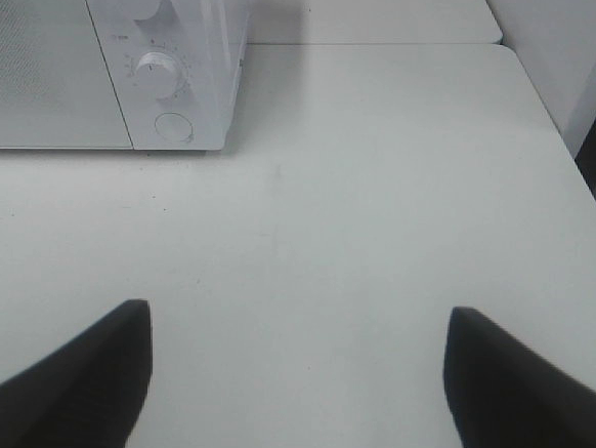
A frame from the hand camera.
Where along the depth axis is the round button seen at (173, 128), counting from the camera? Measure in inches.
About 19.4 inches.
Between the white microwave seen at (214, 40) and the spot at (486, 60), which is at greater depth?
The spot at (486, 60) lies farther out.
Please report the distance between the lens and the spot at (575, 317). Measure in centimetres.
About 40.0 centimetres from the camera.
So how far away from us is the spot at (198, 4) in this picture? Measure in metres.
Approximately 0.404 metres.
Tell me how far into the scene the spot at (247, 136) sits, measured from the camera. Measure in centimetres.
Depth: 55.3 centimetres.
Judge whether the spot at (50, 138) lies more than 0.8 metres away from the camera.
Nope.
